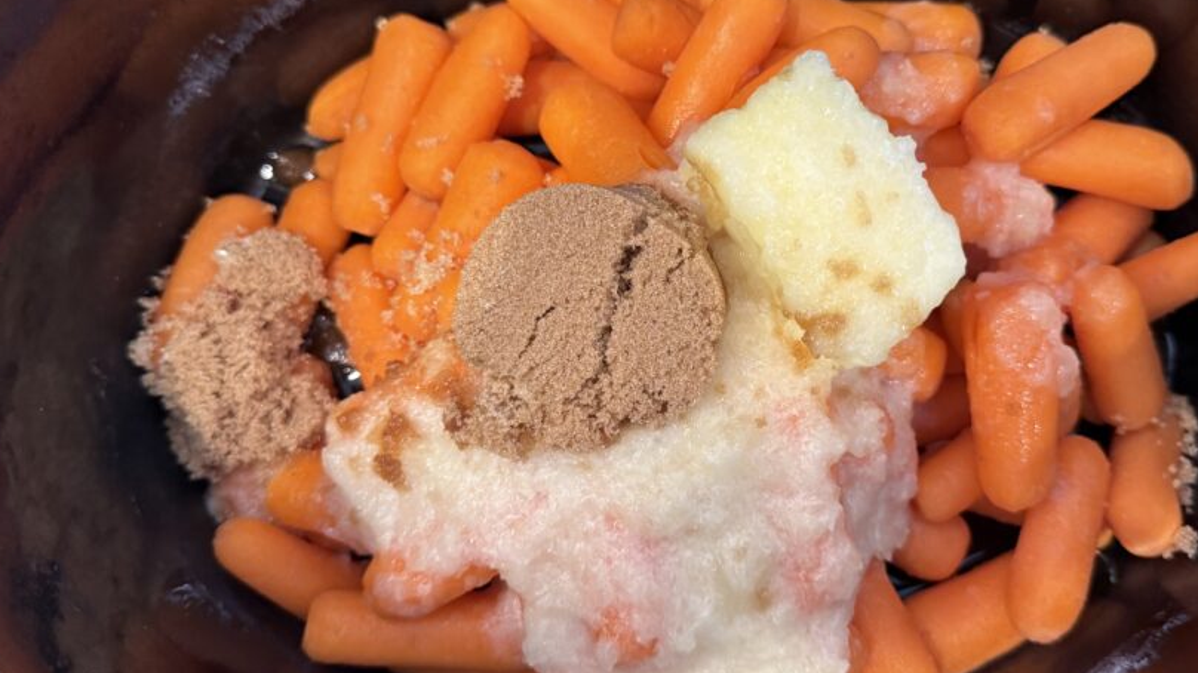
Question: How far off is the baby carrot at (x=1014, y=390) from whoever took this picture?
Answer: ~391 millimetres

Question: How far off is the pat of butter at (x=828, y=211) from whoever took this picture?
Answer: ~371 millimetres

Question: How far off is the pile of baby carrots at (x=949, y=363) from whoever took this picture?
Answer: ~415 millimetres

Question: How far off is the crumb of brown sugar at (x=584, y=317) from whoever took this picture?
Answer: ~371 millimetres

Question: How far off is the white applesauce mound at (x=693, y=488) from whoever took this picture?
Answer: ~381 millimetres

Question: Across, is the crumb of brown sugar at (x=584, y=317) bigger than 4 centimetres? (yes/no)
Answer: Yes

